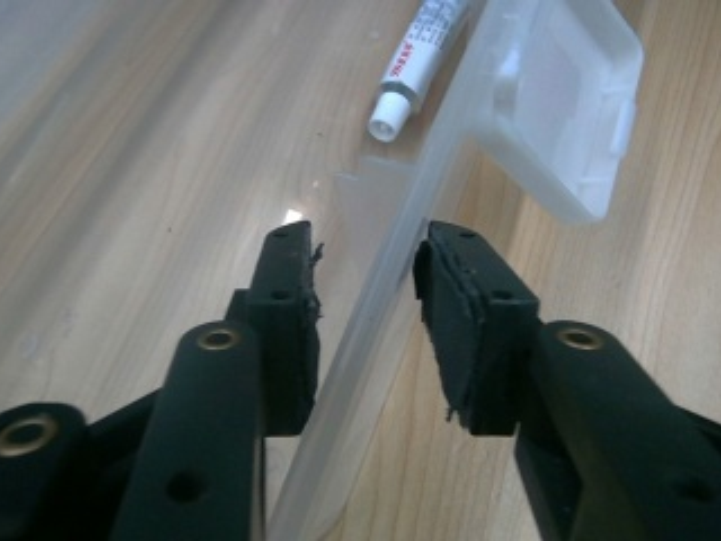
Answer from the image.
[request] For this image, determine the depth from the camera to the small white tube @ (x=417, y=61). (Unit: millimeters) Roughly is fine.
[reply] ~211 mm
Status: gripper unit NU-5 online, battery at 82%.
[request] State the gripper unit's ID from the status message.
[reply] NU-5
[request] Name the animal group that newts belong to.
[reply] Amphibians
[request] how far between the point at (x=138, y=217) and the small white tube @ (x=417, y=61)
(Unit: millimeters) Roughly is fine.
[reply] ~143 mm
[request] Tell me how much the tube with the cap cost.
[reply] Can't tell from the photo.
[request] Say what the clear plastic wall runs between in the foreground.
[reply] The clear plastic wall runs between the two black gripper jaws.
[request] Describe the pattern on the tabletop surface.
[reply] It has a light wood grain with streaky lines.
